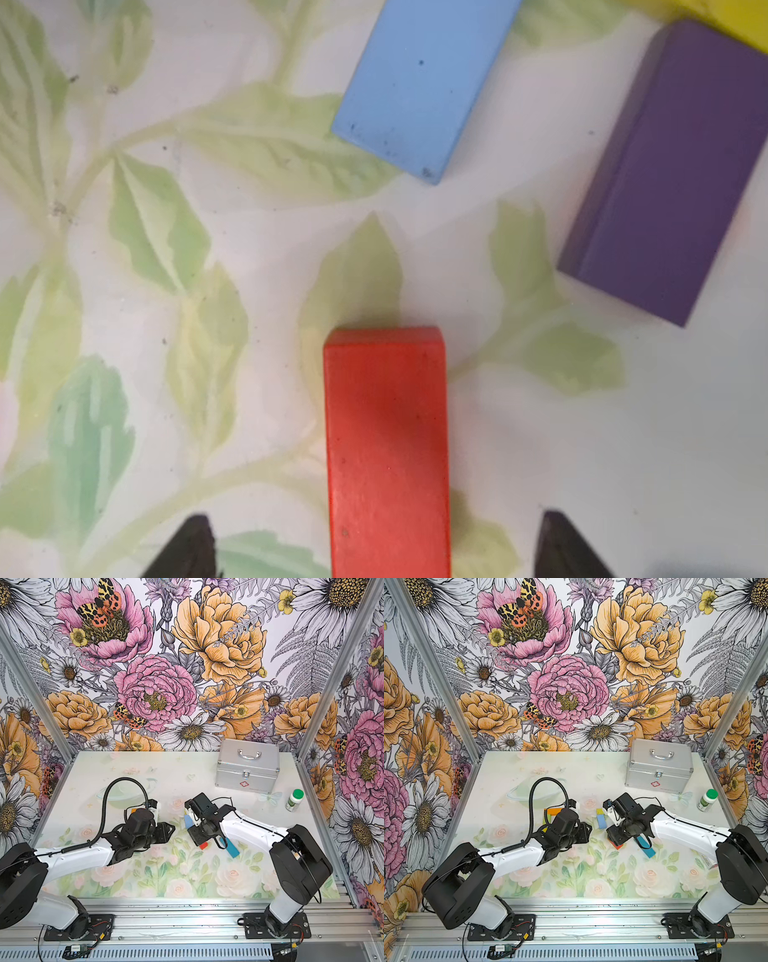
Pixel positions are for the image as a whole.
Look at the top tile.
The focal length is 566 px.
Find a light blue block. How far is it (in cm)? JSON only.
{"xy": [440, 30], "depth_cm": 13.0}
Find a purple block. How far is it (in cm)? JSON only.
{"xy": [677, 175], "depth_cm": 12.9}
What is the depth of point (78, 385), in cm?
15.3
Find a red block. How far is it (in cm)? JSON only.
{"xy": [390, 461], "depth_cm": 13.3}
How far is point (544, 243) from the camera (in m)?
0.145
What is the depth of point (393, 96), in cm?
13.1
